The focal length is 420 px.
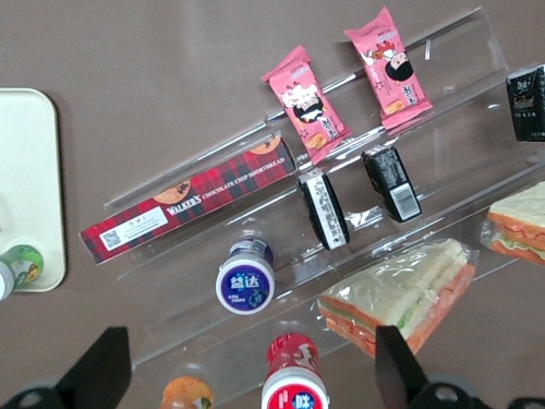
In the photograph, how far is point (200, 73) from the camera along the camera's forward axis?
1.723ft

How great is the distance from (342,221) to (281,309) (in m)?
0.119

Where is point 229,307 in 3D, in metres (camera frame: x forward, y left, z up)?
(0.399, 0.040, -0.096)

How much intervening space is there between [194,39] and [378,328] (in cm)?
47.4

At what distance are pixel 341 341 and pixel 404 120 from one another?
0.252 metres

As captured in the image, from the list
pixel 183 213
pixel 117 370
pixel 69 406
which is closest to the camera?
pixel 69 406

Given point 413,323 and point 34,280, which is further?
point 34,280

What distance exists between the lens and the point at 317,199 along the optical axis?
1.331ft

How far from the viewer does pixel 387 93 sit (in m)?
0.461

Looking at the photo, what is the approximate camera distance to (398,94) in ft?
1.510

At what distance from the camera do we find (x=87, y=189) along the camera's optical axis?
1.820 ft

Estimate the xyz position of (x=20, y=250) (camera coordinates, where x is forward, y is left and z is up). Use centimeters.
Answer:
(55.4, 32.8, -5.9)

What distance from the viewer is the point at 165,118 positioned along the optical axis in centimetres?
53.6

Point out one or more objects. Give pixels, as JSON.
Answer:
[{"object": "acrylic shelf", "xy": [387, 219]}]

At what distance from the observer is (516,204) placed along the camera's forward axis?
1.217 feet

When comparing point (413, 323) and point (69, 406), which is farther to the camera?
point (413, 323)

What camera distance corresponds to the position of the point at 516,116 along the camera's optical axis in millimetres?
428

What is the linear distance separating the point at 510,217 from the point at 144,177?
1.386ft
